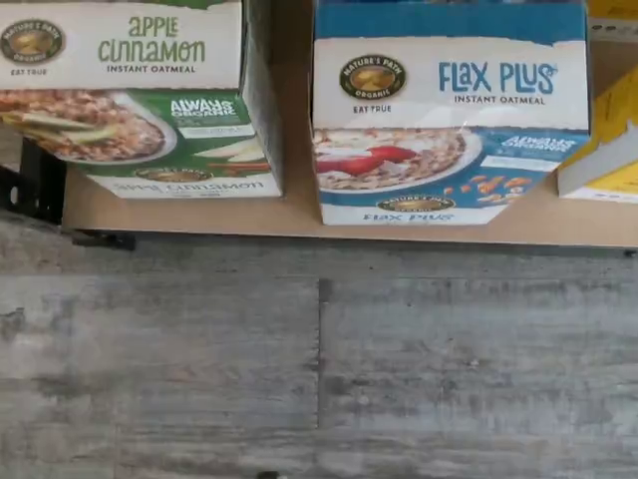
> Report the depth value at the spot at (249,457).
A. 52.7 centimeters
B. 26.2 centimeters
A.
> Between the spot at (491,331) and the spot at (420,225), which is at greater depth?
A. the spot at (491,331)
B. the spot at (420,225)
A.
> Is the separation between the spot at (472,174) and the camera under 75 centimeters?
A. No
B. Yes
B.
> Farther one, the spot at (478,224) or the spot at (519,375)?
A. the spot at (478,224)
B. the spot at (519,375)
B.
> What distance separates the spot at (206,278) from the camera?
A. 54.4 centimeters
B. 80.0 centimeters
A.
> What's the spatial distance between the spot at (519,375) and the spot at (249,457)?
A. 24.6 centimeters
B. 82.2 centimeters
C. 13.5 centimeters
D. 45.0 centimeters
A.
